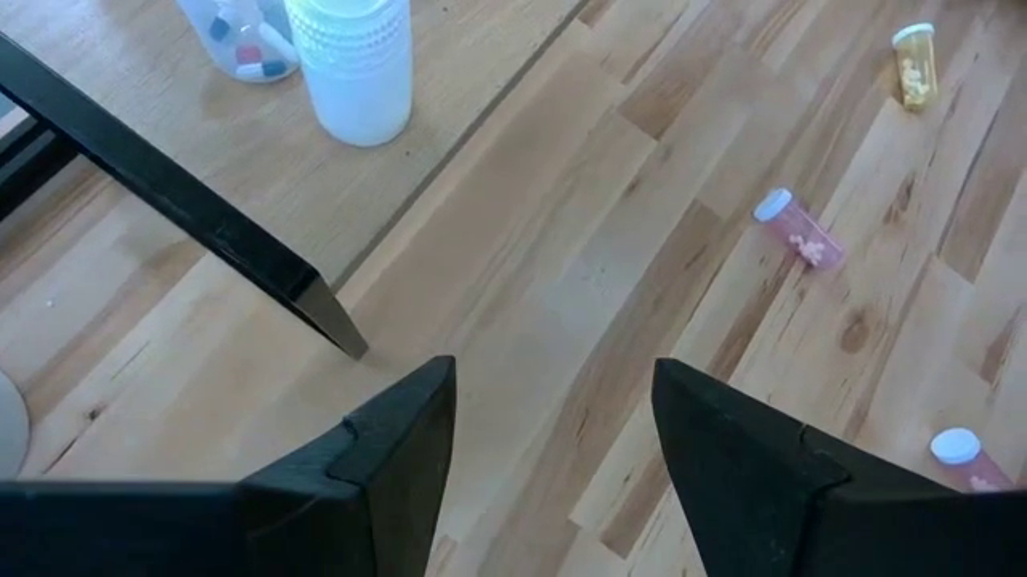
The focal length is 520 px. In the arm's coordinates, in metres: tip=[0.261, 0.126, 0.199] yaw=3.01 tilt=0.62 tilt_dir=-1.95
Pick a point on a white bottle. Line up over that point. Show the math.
White bottle: at (350, 32)
Spot straight below the gripper: (473, 410)
Offset right in the image ≈ -0.051 m
Offset up in the image ≈ 0.088 m
Image right, in the arm's axes = (cos(yaw), sin(yaw)) = (cos(3.01), sin(3.01)) = (-0.991, 0.131)
Image up, in the arm's axes = (-sin(yaw), cos(yaw)) = (-0.131, -0.991)
Move = offset right × image right + offset up × image up = -0.051 × (-0.991, 0.131) + 0.088 × (-0.131, -0.991) = (0.039, -0.094) m
New position = tip + move = (0.261, 0.126) + (0.039, -0.094) = (0.300, 0.032) m
Distance to move = √(0.039² + (-0.094)²) = 0.102 m
Lined up already (within 0.02 m)? 0.102 ≥ 0.02, so no
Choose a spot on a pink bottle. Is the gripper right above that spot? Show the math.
Pink bottle: at (779, 210)
Spot straight below the gripper: (473, 410)
Offset right in the image ≈ 0.214 m
Offset up in the image ≈ 0.139 m
Image right, in the arm's axes = (cos(yaw), sin(yaw)) = (cos(3.01), sin(3.01)) = (-0.991, 0.131)
Image up, in the arm's axes = (-sin(yaw), cos(yaw)) = (-0.131, -0.991)
Move = offset right × image right + offset up × image up = 0.214 × (-0.991, 0.131) + 0.139 × (-0.131, -0.991) = (-0.230, -0.110) m
New position = tip + move = (0.261, 0.126) + (-0.230, -0.110) = (0.031, 0.016) m
Distance to move = √((-0.230)² + (-0.110)²) = 0.255 m
Lined up (within 0.02 m)? 0.255 ≥ 0.02, so no
